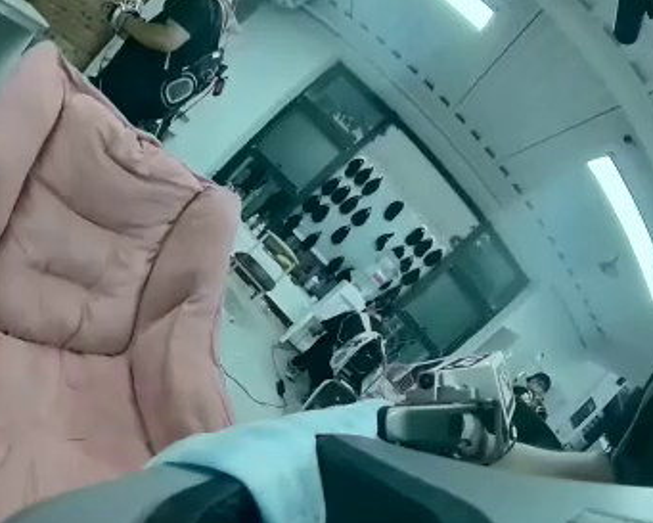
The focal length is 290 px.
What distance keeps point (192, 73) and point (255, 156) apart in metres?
2.108

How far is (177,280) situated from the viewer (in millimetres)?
636

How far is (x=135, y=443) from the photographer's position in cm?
41.6

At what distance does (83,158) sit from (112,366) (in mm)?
447

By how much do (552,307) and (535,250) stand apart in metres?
0.735

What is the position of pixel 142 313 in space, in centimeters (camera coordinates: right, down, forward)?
(-43.6, 11.7, 60.0)

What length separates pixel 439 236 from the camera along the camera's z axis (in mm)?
3340

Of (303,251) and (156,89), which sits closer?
(156,89)

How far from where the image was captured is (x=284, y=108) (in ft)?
10.353

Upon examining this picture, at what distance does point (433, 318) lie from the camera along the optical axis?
3324 mm

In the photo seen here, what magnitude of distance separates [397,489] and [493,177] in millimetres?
3458

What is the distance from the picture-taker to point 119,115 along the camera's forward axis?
51.3cm

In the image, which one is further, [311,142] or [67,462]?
[311,142]

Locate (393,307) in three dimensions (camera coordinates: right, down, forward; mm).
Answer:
(781, 524, 3294)

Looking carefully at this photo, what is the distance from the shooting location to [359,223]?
334.1cm

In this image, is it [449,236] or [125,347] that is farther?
[449,236]

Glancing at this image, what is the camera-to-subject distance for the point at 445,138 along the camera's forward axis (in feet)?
9.439

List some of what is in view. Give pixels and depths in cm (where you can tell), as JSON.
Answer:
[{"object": "cloth", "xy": [282, 504]}, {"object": "pink chair", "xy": [39, 301], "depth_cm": 41.7}]
